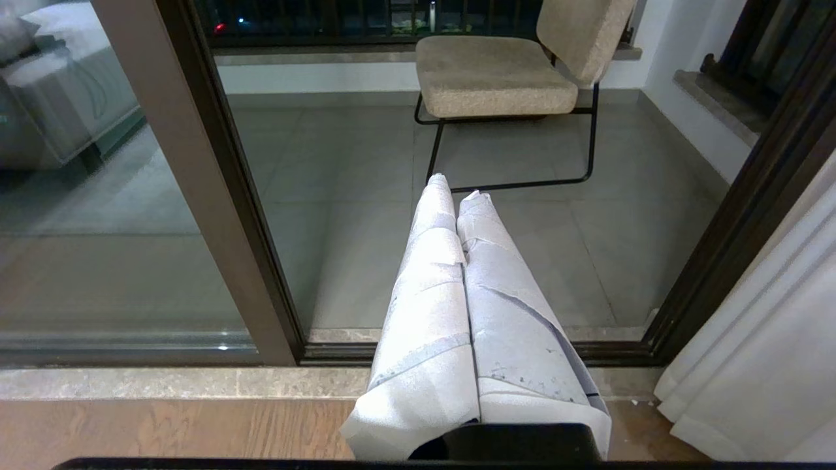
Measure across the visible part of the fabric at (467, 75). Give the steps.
Physical size ≈ 50.6 cm
Edge pixels: (418, 77), (558, 73)
Size in the image = sqrt((558 - 418)^2 + (77 - 73)^2) = 140 px
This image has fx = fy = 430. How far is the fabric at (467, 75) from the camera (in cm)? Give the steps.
Depth = focal length * physical size / size in the image = 430 * 50.6 / 140 = 155.4 cm
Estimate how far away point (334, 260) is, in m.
1.413
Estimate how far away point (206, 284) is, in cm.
131.0
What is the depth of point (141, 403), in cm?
100.7
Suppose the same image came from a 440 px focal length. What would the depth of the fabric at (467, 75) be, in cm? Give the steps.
Depth = focal length * physical size / size in the image = 440 * 50.6 / 140 = 159.0 cm
